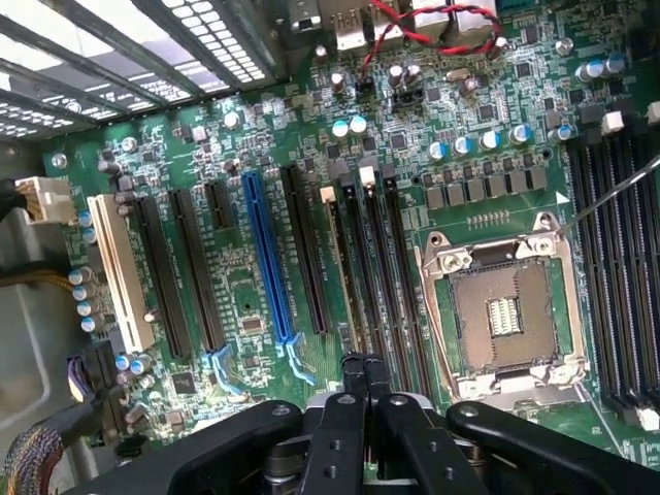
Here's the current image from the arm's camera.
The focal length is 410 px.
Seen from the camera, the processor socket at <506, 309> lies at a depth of 0.214 meters.
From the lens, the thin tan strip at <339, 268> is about 0.215 meters away.
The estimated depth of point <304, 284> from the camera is 0.212 meters.
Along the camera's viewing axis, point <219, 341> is 0.222 meters out.
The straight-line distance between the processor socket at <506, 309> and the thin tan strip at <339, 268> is 0.091 meters.
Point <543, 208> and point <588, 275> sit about 0.041 meters from each other.
